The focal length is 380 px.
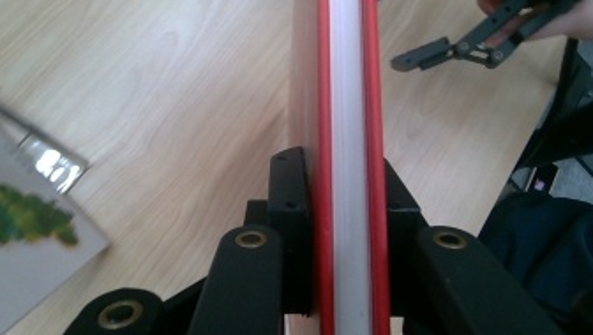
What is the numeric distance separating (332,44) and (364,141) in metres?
0.021

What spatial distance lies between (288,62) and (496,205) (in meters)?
0.331

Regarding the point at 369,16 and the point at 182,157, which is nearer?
the point at 369,16

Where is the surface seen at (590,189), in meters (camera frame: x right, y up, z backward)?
(1.059, -0.080, -1.394)

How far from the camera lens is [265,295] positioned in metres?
0.060

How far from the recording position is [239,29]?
1.090 feet

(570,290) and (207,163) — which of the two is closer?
(207,163)

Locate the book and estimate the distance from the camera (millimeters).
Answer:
(346, 69), 78 millimeters

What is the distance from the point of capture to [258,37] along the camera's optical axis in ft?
1.109

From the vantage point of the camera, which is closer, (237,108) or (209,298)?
(209,298)

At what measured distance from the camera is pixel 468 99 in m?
0.413

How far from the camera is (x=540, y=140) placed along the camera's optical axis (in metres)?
0.526

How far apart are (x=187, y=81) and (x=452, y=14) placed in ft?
0.955

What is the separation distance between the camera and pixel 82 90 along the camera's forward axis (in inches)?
11.21

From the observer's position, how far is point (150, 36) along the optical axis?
0.306 metres

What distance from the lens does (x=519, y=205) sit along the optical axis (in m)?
0.483

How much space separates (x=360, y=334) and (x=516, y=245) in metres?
0.451

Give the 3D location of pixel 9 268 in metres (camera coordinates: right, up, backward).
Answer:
(-0.137, -0.049, -0.178)
